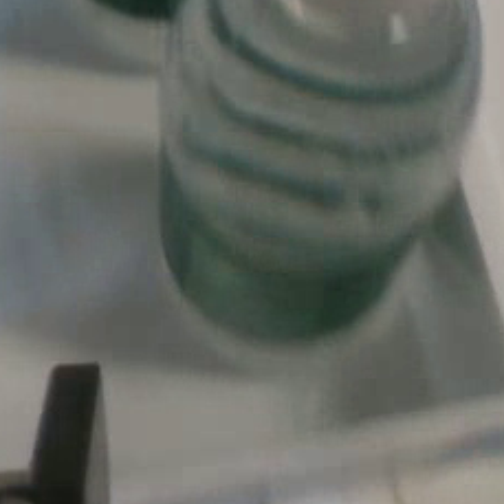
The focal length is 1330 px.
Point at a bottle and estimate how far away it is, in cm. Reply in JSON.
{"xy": [320, 69], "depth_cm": 23.2}
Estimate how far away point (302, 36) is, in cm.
22.9
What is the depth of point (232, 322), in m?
0.312
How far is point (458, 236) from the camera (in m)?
0.301
